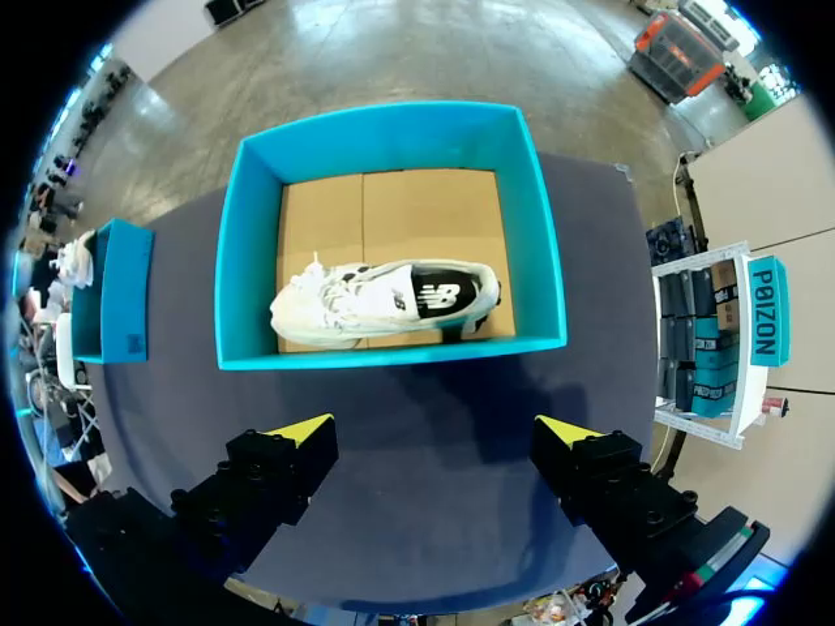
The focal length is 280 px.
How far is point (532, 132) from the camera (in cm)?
126.5
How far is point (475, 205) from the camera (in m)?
0.392
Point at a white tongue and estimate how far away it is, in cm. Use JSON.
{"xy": [386, 296], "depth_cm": 27.1}
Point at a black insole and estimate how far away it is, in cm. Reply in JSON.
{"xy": [445, 292], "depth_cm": 33.4}
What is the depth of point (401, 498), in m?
0.371
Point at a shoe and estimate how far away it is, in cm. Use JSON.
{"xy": [332, 307], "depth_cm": 28.7}
